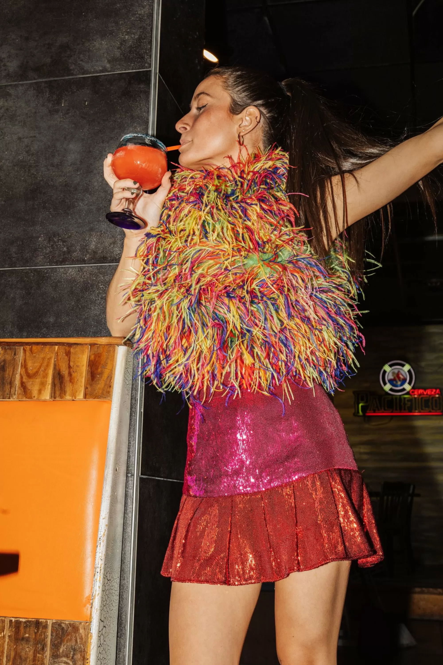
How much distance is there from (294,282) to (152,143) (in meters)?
0.53

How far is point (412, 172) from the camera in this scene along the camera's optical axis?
1293 mm

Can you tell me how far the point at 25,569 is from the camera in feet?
4.36

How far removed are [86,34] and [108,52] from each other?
0.38 ft

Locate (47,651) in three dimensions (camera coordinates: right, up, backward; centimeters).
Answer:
(-39, -71, -130)

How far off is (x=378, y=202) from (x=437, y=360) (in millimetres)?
8743

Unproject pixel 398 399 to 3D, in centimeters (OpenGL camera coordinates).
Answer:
(285, -107, -938)

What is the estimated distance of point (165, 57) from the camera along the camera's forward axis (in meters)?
1.99

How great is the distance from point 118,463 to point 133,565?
0.98 ft

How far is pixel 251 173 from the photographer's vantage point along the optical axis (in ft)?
4.43

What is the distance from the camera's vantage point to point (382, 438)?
9.34 m

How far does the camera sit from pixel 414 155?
4.21 ft

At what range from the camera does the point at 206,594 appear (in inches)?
48.0

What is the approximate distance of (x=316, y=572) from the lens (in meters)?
1.17

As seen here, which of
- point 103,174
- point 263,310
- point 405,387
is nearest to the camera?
point 263,310

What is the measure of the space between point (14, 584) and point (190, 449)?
50 cm

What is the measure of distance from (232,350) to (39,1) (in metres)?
1.57

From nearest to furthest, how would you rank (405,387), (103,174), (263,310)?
1. (263,310)
2. (103,174)
3. (405,387)

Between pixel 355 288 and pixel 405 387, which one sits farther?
pixel 405 387

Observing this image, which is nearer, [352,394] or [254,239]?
[254,239]

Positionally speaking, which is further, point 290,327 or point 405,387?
point 405,387

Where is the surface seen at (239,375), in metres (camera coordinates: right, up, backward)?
(0.04, -0.09, -1.26)

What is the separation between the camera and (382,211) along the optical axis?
5.23 feet
